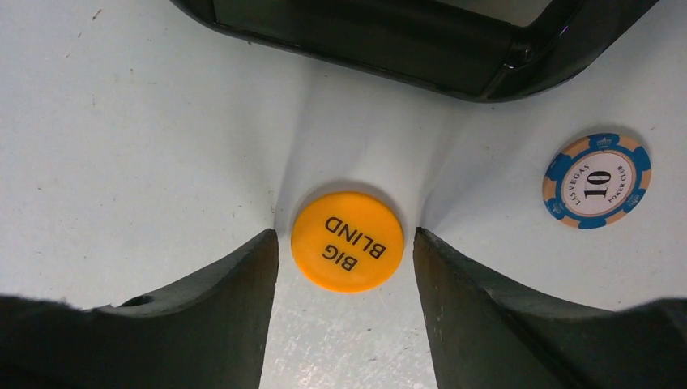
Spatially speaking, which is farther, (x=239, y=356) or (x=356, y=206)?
(x=356, y=206)

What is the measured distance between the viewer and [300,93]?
0.428ft

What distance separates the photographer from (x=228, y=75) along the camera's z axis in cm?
12.9

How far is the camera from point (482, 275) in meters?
0.092

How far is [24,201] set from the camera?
0.151 m

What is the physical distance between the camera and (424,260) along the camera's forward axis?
0.412 ft

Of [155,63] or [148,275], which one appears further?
[148,275]

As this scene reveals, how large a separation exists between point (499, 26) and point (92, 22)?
13.8 cm

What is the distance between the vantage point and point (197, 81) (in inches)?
5.12

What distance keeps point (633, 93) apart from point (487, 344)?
11.6cm

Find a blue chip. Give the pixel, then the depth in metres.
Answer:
(597, 181), 0.137 metres

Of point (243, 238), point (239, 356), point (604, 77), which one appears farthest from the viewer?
point (243, 238)

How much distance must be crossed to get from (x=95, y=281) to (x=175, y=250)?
0.154ft

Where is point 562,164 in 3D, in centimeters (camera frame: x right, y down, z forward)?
(8.4, -1.3, 13.5)

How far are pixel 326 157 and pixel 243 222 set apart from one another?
0.047 m

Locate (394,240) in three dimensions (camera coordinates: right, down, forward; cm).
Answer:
(2.1, 1.9, 14.8)

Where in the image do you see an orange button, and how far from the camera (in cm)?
[347, 241], 14.8 cm

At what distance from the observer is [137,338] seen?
0.049 metres

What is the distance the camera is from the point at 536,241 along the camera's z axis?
15.0cm
